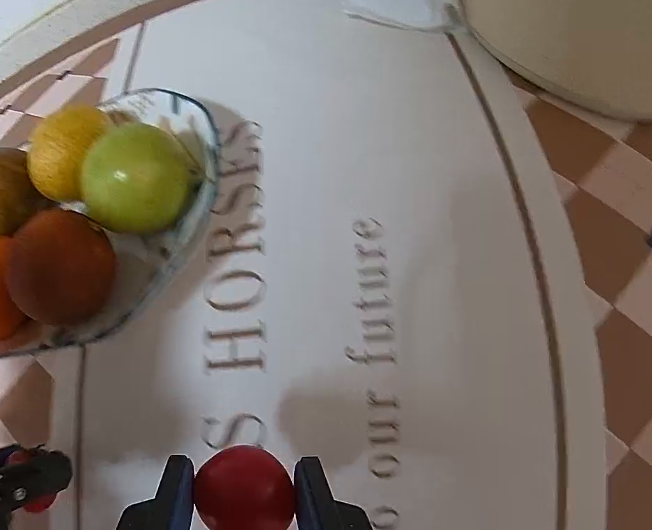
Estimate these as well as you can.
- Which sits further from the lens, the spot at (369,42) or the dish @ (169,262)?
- The spot at (369,42), it's more distant.
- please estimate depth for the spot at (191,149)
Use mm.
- Somewhere near 205 mm.
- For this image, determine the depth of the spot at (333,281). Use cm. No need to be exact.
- The spot at (333,281) sits about 19 cm away.
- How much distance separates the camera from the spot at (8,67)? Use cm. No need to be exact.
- The depth is 34 cm.
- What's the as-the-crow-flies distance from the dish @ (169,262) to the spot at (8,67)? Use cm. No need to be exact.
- Close to 38 cm.
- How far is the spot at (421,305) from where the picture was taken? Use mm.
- Roughly 175 mm from the viewpoint.
